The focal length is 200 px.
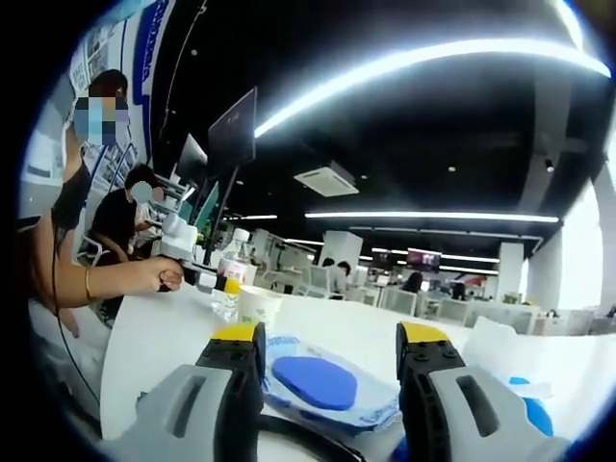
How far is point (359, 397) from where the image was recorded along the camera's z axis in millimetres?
183

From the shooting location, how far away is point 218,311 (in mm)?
338

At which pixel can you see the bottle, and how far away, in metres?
(229, 274), 0.354 metres

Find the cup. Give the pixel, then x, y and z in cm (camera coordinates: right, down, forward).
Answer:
(256, 306), at (-10.5, 10.7, 27.7)

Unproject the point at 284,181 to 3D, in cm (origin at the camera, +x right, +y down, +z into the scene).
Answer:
(-98.8, -122.7, 453.9)

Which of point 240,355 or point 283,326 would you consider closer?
point 240,355

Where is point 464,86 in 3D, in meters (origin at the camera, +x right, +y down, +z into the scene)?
(1.426, -1.544, 1.321)

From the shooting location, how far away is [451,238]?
15.016ft

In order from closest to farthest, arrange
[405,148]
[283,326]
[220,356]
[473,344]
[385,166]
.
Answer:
[220,356]
[473,344]
[283,326]
[405,148]
[385,166]

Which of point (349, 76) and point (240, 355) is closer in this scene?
point (240, 355)

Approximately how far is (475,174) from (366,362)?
339.4cm

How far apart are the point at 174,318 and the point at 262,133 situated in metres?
3.135

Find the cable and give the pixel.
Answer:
(298,433)

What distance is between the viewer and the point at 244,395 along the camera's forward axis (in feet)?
0.165

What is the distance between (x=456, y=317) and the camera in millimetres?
2001

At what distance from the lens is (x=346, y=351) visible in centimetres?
34.7

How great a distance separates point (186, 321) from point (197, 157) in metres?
1.643

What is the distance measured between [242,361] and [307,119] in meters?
3.066

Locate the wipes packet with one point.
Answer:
(318, 380)

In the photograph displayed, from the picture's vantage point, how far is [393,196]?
399.4 cm

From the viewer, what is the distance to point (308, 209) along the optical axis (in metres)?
5.459
